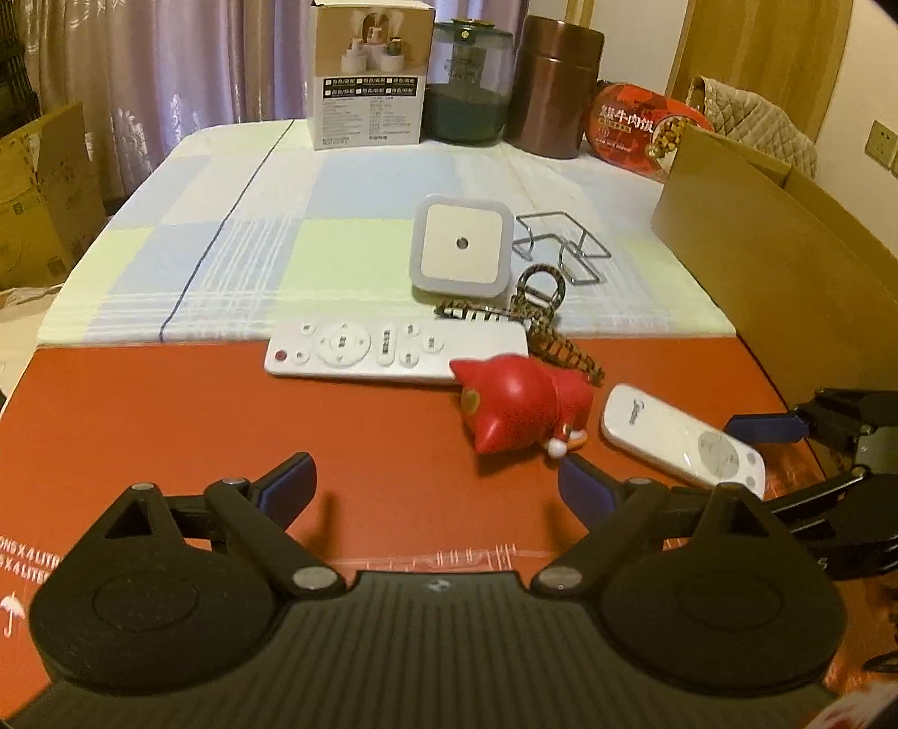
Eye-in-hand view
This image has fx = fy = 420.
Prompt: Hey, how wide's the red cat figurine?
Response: 4 cm

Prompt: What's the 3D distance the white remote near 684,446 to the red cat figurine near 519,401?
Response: 11 cm

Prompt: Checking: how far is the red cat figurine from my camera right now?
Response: 18 cm

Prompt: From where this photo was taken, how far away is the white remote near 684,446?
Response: 20 cm

